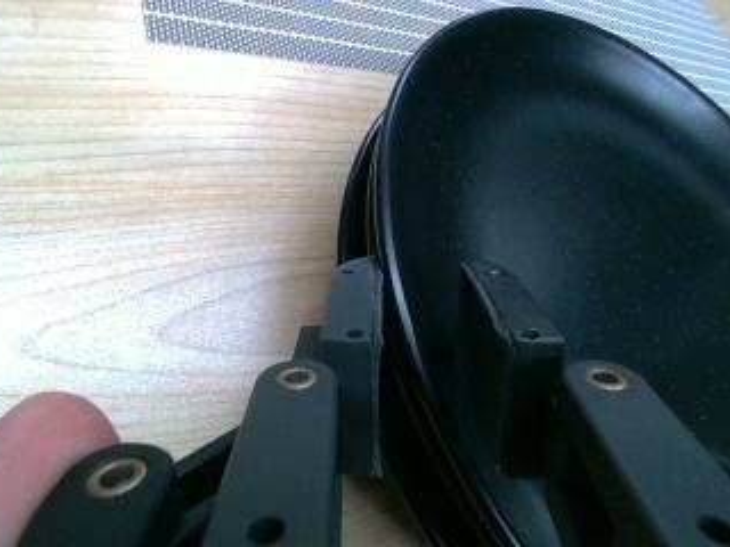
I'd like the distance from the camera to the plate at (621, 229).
Somewhere near 7.4 inches.

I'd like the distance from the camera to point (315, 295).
Somewhere near 5.7 inches.

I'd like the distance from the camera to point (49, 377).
Somewhere near 4.3 inches.

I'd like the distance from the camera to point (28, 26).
Somewhere near 5.6 inches.

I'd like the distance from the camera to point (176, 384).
Somewhere near 4.7 inches.

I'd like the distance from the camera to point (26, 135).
Somewhere near 5.1 inches.

